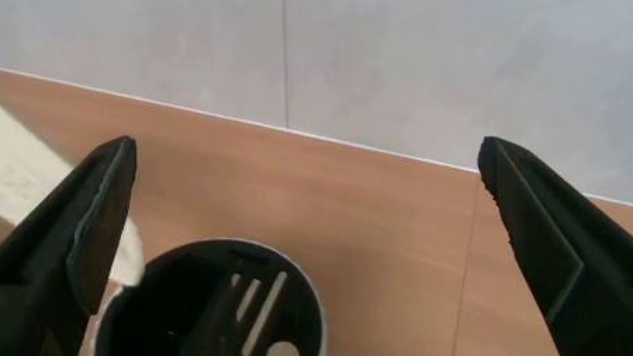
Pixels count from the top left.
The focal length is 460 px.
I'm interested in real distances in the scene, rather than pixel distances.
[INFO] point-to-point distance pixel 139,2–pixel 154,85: 163 mm
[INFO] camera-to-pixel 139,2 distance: 728 mm
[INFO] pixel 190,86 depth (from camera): 813 mm
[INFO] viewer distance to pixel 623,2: 510 mm
